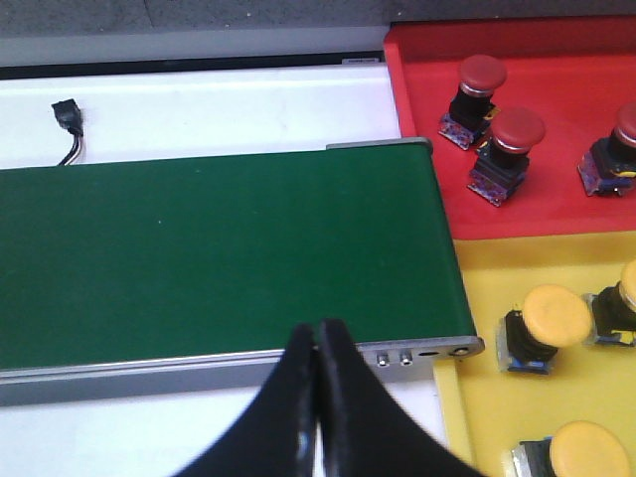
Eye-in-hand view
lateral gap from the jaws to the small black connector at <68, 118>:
236 mm to the left
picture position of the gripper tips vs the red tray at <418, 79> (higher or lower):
lower
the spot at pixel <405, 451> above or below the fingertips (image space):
below
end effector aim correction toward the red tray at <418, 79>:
99 mm to the right, then 36 mm up
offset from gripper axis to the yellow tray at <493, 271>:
132 mm to the right, then 94 mm down
